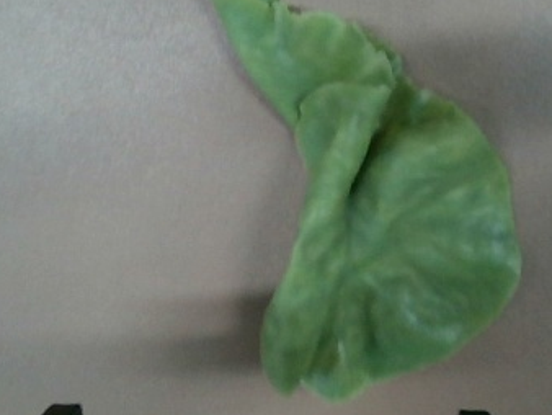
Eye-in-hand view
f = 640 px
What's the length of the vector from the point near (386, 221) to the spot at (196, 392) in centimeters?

approx 9.3 centimeters

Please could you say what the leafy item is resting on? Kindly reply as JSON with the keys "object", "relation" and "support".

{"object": "leafy item", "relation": "on", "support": "plain brownish-grey surface"}

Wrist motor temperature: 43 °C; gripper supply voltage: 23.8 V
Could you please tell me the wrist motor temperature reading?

43 °C

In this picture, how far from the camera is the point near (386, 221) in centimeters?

The camera is 20.6 centimeters from the point near (386, 221).

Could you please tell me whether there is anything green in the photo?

Yes, there is.

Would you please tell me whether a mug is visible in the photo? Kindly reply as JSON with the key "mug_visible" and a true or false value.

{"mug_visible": false}

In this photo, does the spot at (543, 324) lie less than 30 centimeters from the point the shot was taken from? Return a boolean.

true

